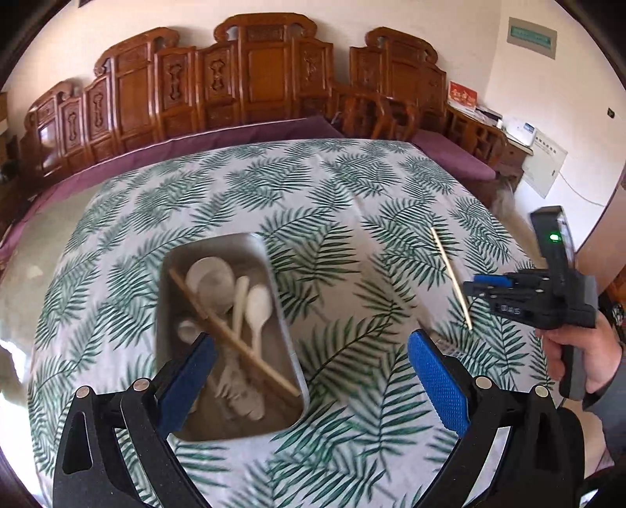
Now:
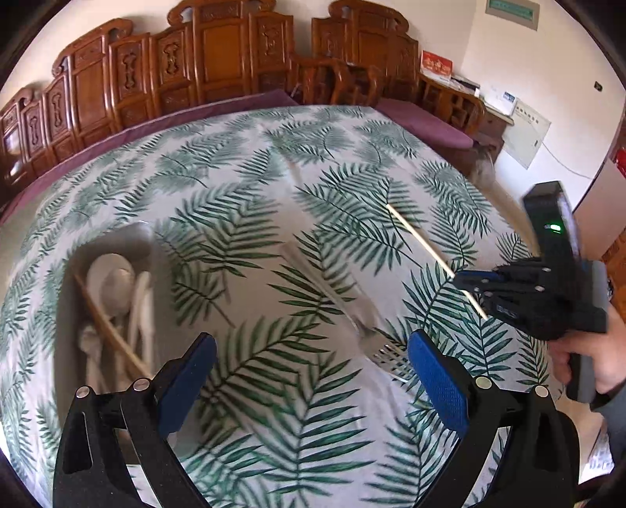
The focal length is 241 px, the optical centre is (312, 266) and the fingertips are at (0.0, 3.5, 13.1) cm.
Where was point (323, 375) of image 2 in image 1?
[397, 360]
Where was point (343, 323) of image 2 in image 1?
[409, 323]
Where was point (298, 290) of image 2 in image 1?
[375, 298]
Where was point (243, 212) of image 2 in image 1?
[324, 234]
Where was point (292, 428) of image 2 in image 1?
[377, 400]
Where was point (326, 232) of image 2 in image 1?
[391, 256]
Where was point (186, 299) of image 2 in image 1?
[285, 301]
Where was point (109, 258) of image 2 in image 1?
[211, 260]
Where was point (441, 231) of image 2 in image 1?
[473, 258]
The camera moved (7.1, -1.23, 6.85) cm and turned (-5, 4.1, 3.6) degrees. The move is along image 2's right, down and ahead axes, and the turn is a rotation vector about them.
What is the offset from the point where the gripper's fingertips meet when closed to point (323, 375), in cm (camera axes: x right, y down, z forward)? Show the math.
Match in image 1: (397, 360)
Lens distortion: too large to triangulate
Depth ≈ 17.9 cm
Right of the camera ≈ 0.9 cm
Down from the camera ≈ 8.8 cm
Offset = (right, down, depth) − fingertips = (0.9, 8.8, 17.9) − (0.0, 3.5, 13.1) = (0.9, 5.3, 4.8) cm
Between the fingers? no
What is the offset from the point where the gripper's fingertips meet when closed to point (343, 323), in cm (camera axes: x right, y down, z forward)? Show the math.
Match in image 1: (409, 323)
Lens distortion: too large to triangulate
Depth ≈ 20.7 cm
Right of the camera ≈ 2.7 cm
Down from the camera ≈ 5.1 cm
Offset = (right, down, depth) − fingertips = (2.7, 5.1, 20.7) − (0.0, 3.5, 13.1) = (2.7, 1.6, 7.6) cm
Between the fingers? no
